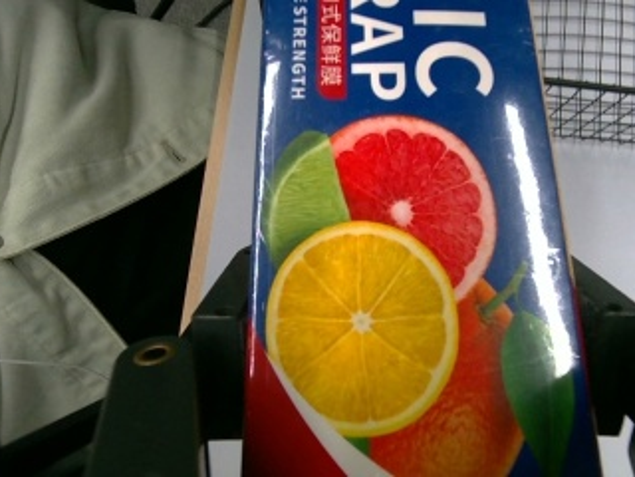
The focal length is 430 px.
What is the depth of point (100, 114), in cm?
31.4
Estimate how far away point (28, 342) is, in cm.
27.7
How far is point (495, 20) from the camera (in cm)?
8.6
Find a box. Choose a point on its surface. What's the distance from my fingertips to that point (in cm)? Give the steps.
Where the fingertips would meet: pixel (392, 263), depth ≈ 11.2 cm
Box: pixel (415, 376), depth ≈ 6.9 cm
Ahead = object depth - fingertip depth = 6.9 - 11.2 = -4.3 cm
Right of the fingertips ≈ 0.0 cm
Down from the fingertips ≈ 1.5 cm
Distance = √(ahead² + right² + down²) = √((-4.3)² + 0.0² + 1.5²) = 4.6 cm
